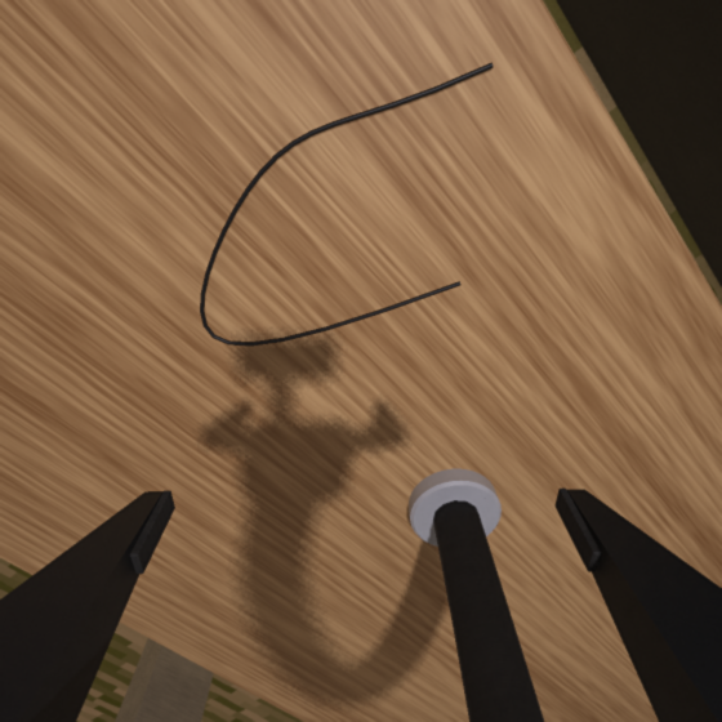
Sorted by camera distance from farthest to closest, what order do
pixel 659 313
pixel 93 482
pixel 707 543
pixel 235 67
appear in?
1. pixel 707 543
2. pixel 93 482
3. pixel 659 313
4. pixel 235 67

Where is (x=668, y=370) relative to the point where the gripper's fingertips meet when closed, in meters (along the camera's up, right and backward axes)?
(0.023, 0.269, -0.303)

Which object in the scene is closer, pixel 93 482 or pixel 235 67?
pixel 235 67

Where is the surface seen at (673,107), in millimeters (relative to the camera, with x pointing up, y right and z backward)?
(468, 578, -865)

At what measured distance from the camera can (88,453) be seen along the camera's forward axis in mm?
443

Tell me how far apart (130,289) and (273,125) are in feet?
0.553

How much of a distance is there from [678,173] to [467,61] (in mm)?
966

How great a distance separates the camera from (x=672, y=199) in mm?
1124

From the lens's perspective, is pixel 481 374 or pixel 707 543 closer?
pixel 481 374

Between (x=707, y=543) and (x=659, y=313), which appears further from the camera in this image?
(x=707, y=543)

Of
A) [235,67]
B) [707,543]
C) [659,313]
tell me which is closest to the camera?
[235,67]

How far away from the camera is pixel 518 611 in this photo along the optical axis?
55.8 cm

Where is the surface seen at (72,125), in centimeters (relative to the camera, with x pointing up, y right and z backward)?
(15.9, -19.5, -31.7)

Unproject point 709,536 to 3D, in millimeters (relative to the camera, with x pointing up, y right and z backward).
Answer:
(-190, 376, -505)

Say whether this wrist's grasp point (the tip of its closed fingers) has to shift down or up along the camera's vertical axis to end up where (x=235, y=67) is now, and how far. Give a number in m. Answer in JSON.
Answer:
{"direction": "up", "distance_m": 0.221}

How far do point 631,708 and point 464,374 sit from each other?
0.611 meters

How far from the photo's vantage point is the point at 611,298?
1.243 feet

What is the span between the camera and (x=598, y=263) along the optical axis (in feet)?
1.199

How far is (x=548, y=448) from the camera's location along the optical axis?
44.7 cm

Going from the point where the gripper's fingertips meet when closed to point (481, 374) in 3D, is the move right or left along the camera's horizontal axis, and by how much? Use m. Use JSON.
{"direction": "right", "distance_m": 0.105}

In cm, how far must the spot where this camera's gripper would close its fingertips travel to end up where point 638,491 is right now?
47.3

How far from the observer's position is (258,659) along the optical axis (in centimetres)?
59.4

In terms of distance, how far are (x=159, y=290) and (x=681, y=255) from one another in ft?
1.344

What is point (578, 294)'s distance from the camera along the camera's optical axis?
377 millimetres

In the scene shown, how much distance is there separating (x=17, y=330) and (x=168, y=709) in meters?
1.610

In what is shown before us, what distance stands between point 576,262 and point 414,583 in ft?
1.264

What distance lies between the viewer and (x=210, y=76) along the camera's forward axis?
305mm
